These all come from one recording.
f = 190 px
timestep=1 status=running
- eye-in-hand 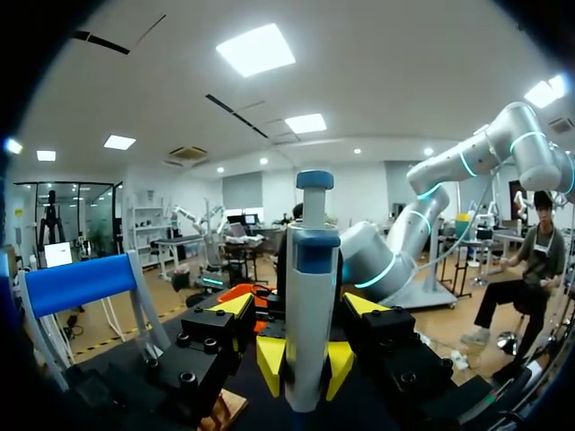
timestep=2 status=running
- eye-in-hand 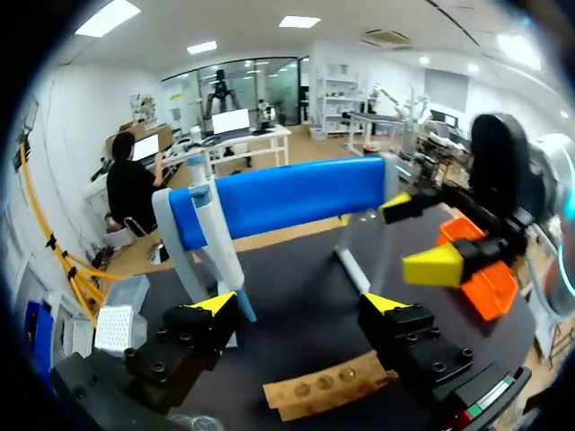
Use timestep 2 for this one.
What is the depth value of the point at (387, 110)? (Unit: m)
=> 4.08m
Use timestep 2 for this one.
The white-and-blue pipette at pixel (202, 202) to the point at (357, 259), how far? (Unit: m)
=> 0.37m
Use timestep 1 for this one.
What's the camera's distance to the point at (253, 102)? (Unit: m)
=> 2.15m
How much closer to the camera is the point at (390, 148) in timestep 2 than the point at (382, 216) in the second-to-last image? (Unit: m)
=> 1.88m
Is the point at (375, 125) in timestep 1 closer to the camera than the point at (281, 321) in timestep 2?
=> no
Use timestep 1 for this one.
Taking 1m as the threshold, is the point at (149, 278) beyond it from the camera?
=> yes
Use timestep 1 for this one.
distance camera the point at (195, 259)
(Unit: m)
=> 4.64m
